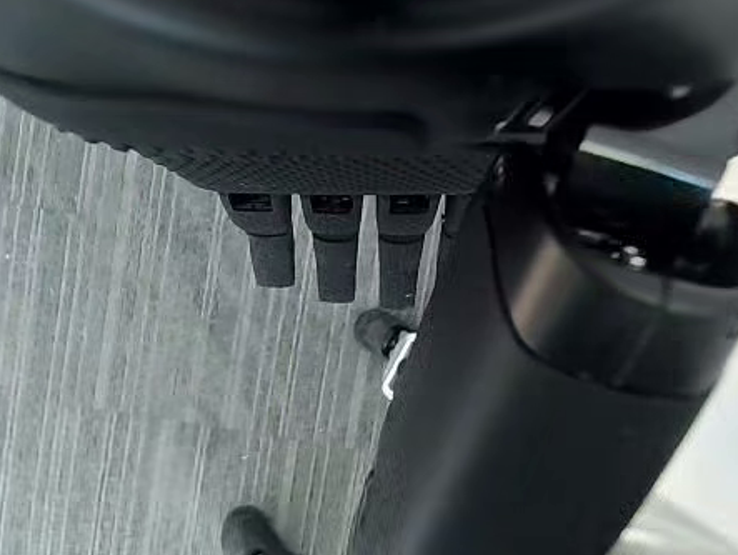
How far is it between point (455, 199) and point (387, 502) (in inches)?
3.34

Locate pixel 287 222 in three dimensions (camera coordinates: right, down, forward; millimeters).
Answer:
(-24, -16, 151)

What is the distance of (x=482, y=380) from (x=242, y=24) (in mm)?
49

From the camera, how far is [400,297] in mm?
186

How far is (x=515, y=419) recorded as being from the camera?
6.4cm

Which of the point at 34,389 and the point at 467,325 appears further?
the point at 34,389

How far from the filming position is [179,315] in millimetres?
641

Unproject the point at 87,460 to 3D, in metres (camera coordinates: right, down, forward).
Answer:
(-0.359, 0.235, 0.648)

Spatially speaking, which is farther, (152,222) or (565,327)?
(152,222)

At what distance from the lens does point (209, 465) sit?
2.147ft

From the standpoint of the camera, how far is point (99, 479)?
0.650m

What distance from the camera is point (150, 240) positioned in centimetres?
63.3

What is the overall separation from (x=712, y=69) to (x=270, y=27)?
44 mm

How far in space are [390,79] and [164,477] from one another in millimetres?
714

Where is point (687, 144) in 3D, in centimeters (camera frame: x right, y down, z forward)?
(3.5, -1.5, 5.5)

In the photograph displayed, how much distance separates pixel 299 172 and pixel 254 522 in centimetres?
63.5

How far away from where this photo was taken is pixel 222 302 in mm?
642

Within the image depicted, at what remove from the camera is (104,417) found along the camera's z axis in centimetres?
64.5

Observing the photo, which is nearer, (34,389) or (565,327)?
(565,327)

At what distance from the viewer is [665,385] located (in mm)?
58

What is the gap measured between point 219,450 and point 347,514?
7.45 inches
